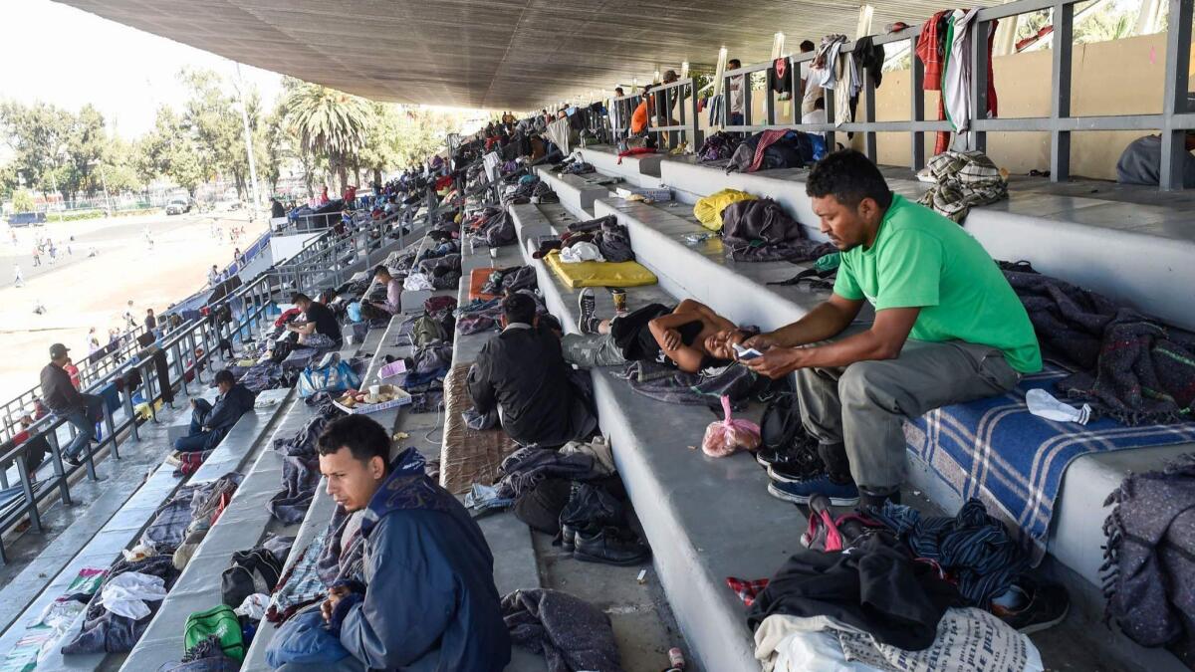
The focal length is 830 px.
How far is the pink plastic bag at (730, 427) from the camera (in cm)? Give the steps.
Opposite edges: (725, 395), (725, 456)
True span parallel to the image plane ≈ 28.0 cm
Span in the image = 456 - 395 = 61 px
Distance = focal length * true span / span in the image = 830 * 28.0 / 61 = 381.0 cm
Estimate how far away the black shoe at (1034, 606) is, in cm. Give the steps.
Opposite edges: (990, 604), (1069, 604)
True span parallel to the image plane ≈ 22.8 cm
Span in the image = 1069 - 990 = 79 px
Distance = focal length * true span / span in the image = 830 * 22.8 / 79 = 239.5 cm
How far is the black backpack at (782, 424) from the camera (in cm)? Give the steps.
Opposite edges: (782, 392), (782, 447)
True span parallel to the image plane ≈ 25.2 cm
Span in the image = 447 - 392 = 55 px
Distance = focal length * true span / span in the image = 830 * 25.2 / 55 = 380.3 cm
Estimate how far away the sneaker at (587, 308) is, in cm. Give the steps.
Opposite edges: (588, 288), (589, 334)
True span parallel to the image plane ≈ 34.9 cm
Span in the image = sqrt((589 - 588)^2 + (334 - 288)^2) = 46 px
Distance = focal length * true span / span in the image = 830 * 34.9 / 46 = 629.7 cm
